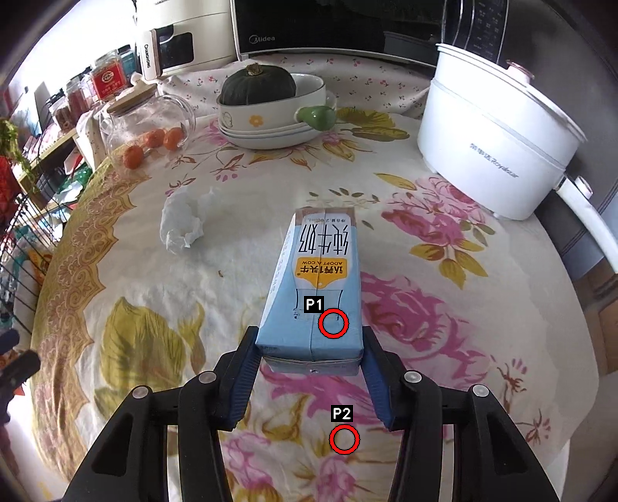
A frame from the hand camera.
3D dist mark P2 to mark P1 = 93 mm
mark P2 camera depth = 128 mm
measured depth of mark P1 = 101 mm
